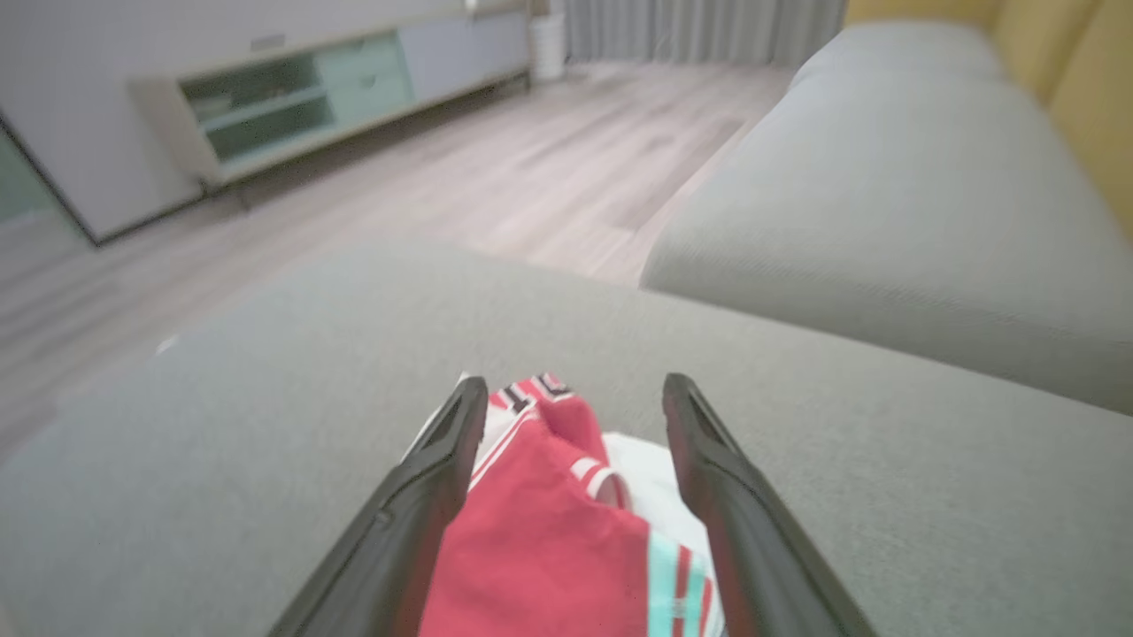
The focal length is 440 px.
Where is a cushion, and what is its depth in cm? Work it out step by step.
Position in the image: (890, 54)
Opposite edges: (815, 53), (994, 48)
Span in the image = √((994 − 815)² + (53 − 48)²) = 179 px
Physical span ≈ 57.1 cm
Depth = focal length × physical span / span in the image = 440 × 57.1 / 179 = 140.4 cm
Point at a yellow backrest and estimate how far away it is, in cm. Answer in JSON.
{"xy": [1032, 42], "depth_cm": 112.3}
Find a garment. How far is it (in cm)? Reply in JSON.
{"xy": [556, 564], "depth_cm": 13.3}
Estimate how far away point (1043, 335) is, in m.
0.41
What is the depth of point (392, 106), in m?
2.07
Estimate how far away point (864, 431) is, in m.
0.28
